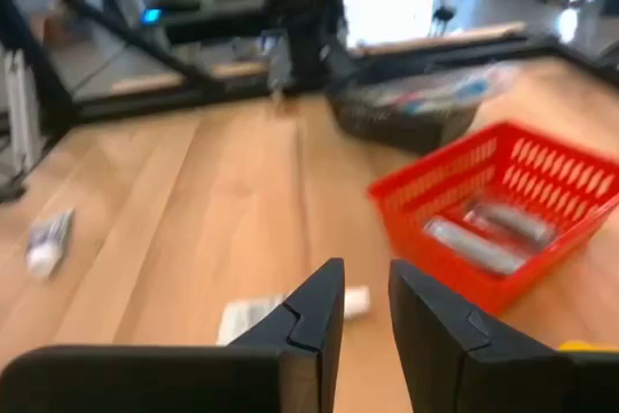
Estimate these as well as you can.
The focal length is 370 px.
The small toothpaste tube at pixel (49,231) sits 33.0 centimetres from the camera.
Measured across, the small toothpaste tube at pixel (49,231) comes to 3.1 centimetres.
